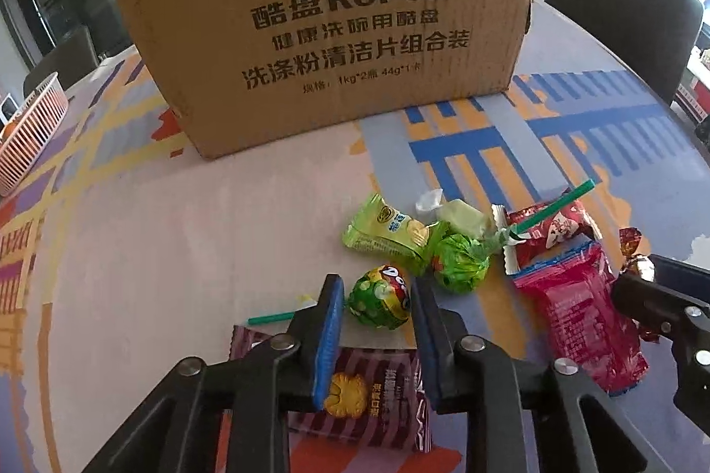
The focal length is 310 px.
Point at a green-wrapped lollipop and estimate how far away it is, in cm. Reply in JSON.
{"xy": [460, 261], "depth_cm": 12.2}
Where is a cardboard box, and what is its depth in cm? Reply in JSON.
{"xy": [286, 14], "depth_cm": 12.7}
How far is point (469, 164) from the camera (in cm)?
17.8
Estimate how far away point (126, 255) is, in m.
0.159
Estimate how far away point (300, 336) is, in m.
0.083
